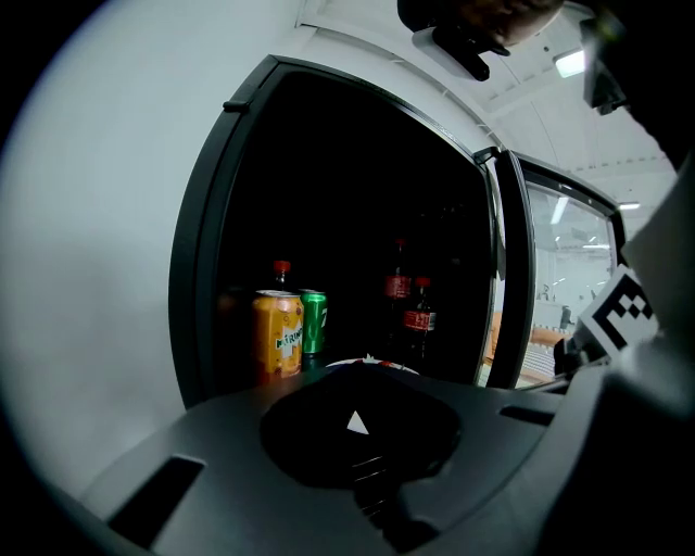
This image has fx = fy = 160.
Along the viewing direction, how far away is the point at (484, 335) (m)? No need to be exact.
0.20 m
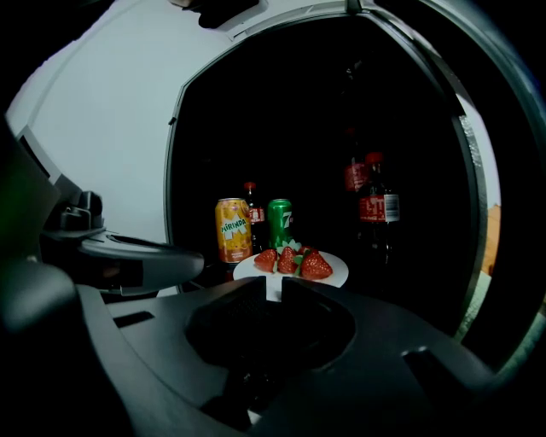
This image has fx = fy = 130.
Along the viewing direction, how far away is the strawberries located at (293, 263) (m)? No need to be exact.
0.15 m
